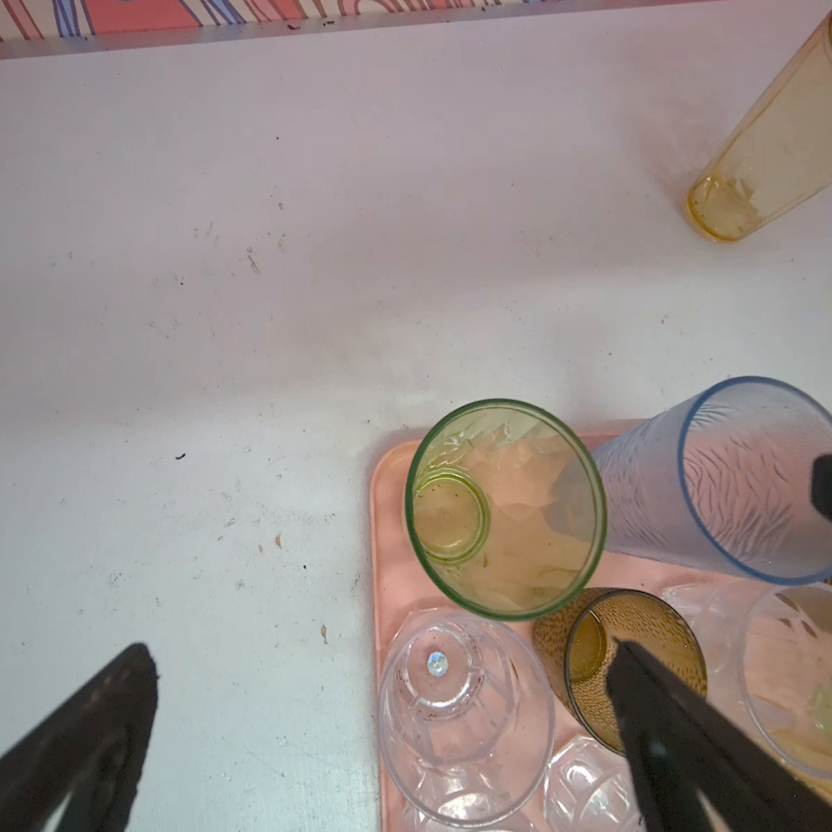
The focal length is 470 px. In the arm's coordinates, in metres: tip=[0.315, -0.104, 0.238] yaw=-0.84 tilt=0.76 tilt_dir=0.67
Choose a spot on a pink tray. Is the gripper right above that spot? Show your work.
Pink tray: at (403, 587)
Spot straight below the gripper: (356, 596)
Offset right in the picture ~ 0.031 m
Offset up in the picture ~ 0.005 m
Picture right, in the arm's axes = (cos(yaw), sin(yaw)) = (cos(-0.84), sin(-0.84)) = (0.667, -0.745)
Picture up, in the arm's axes = (-sin(yaw), cos(yaw)) = (0.745, 0.667)
Move = offset right * picture right + offset up * picture up = 0.031 * (0.667, -0.745) + 0.005 * (0.745, 0.667) = (0.024, -0.020) m
New position = tip + move = (0.315, -0.104) + (0.024, -0.020) = (0.339, -0.124) m
Length of the move = sqrt(0.024**2 + (-0.020)**2) = 0.031 m
Lined up (within 0.02 m)? 0.031 >= 0.02, so no
